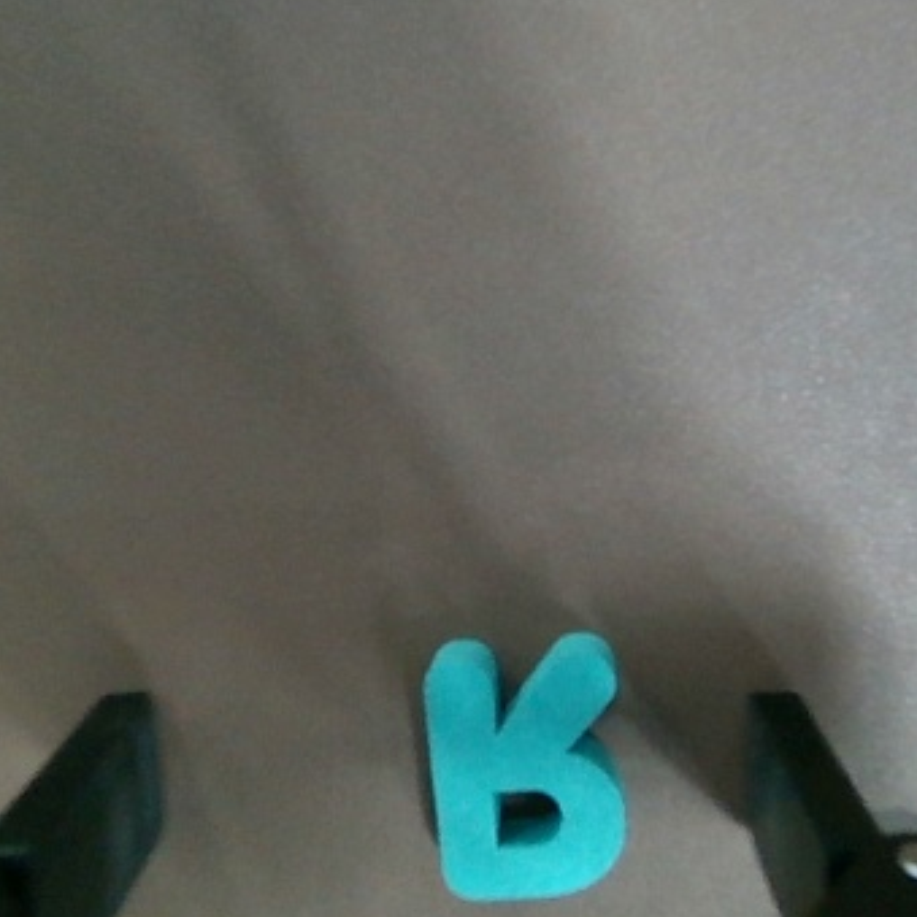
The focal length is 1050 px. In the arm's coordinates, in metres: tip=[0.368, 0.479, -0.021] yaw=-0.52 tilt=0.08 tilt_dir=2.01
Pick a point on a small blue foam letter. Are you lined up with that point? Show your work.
Small blue foam letter: at (526, 785)
Where the gripper would land: (453, 709)
Offset right in the image ≈ 0.013 m
Offset up in the image ≈ 0.000 m
Image right, in the arm's axes = (cos(yaw), sin(yaw)) = (cos(-0.52), sin(-0.52)) = (0.868, -0.497)
Image up, in the arm's axes = (-sin(yaw), cos(yaw)) = (0.497, 0.868)
Move = offset right · image right + offset up · image up = 0.013 · (0.868, -0.497) + 0.000 · (0.497, 0.868) = (0.011, -0.006) m
New position = tip + move = (0.368, 0.479) + (0.011, -0.006) = (0.379, 0.473) m
Length of the move = √(0.011² + (-0.006)²) = 0.013 m
Lined up (within 0.02 m)? 0.013 < 0.02, so yes
